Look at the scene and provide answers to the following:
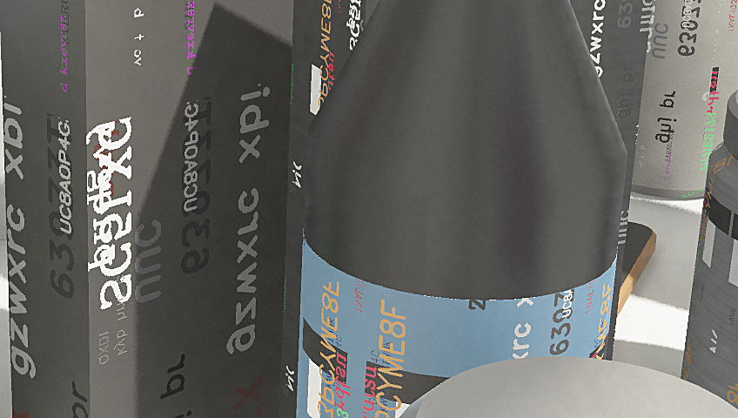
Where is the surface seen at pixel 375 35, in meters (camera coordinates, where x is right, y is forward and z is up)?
(0.001, 0.330, 0.034)

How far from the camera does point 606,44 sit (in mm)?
452

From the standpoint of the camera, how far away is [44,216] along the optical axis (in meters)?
0.459

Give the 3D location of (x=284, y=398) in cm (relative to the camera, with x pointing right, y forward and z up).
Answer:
(-2.4, 48.9, -5.4)

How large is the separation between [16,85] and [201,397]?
109 millimetres

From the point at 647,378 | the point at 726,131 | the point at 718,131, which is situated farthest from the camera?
the point at 718,131

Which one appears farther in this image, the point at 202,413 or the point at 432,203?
the point at 202,413

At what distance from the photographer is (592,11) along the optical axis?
1.463ft

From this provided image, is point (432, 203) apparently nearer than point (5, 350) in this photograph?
Yes

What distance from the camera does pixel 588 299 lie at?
336mm

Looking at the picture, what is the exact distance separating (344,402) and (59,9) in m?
0.148

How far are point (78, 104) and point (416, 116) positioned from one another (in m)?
0.145

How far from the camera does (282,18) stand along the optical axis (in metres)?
0.479

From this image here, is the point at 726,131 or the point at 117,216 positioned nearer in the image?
the point at 117,216

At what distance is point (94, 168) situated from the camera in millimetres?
443

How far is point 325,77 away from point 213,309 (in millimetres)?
90

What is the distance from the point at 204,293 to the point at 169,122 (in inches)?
2.22

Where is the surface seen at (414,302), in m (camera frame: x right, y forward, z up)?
(0.009, 0.325, -0.018)

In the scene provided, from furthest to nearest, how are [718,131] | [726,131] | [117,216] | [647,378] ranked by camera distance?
[718,131]
[726,131]
[117,216]
[647,378]

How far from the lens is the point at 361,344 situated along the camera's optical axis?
334mm

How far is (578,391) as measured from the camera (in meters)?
0.295

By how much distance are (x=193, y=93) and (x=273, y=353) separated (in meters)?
0.096

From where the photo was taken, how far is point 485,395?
291mm
